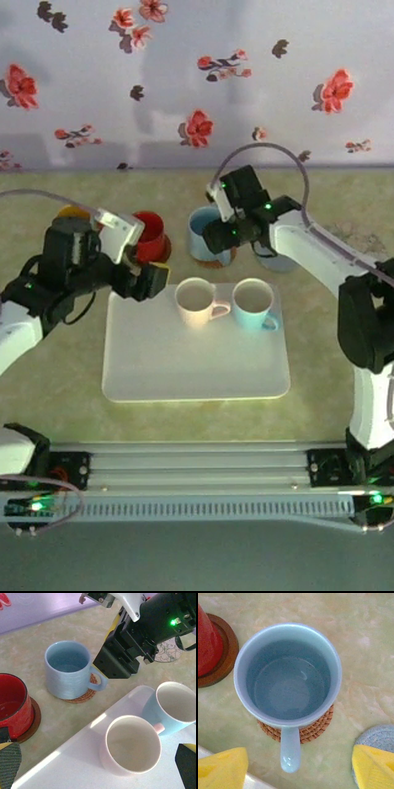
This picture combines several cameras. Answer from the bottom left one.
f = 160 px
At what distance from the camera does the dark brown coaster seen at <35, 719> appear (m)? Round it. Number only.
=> 0.31
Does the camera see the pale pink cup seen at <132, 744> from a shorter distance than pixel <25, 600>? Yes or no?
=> yes
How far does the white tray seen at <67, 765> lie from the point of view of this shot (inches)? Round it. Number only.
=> 11
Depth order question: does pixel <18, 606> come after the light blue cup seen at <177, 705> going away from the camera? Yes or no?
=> yes
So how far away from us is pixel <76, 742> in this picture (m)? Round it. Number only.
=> 0.31
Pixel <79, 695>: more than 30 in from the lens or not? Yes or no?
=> no
